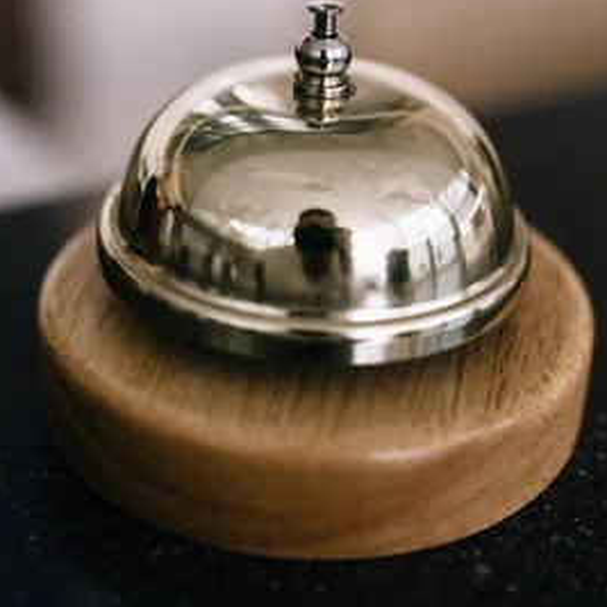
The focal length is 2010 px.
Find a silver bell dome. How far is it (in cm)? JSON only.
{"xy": [317, 212], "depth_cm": 36.2}
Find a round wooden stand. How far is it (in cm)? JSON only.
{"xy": [312, 421], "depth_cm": 35.7}
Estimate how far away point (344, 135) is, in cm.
37.4
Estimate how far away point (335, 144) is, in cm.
37.2
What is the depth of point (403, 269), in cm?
36.3
